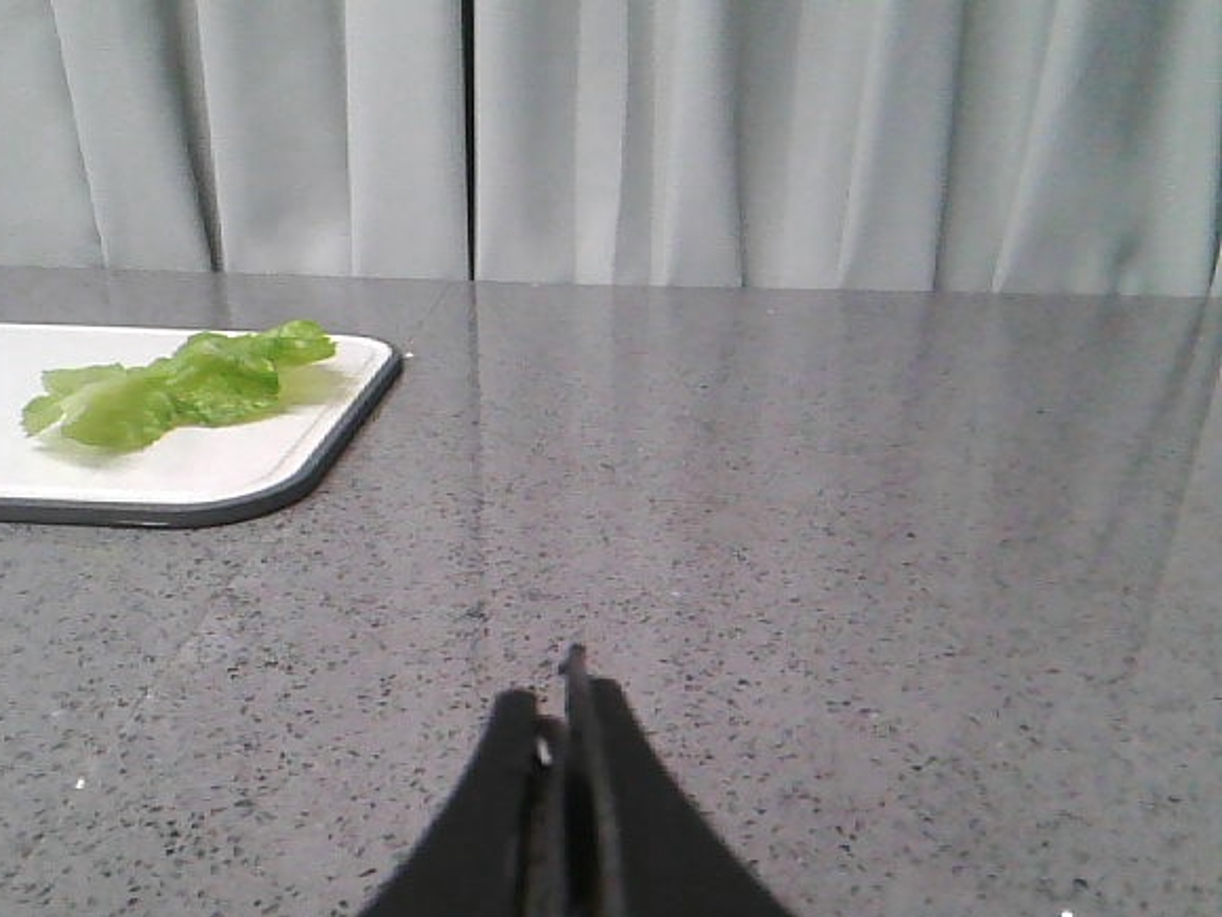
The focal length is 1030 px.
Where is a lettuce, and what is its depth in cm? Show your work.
Position in the image: (222, 380)
Endpoints: (24, 427), (333, 349)
Apparent span = √((333 - 24)² + (427 - 349)²) = 319 px
Real span ≈ 13.8 cm
Depth = focal length × real span / apparent span = 1030 × 13.8 / 319 = 44.6 cm
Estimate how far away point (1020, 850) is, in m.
0.236
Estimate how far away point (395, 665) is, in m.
0.302
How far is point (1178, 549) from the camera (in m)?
0.377
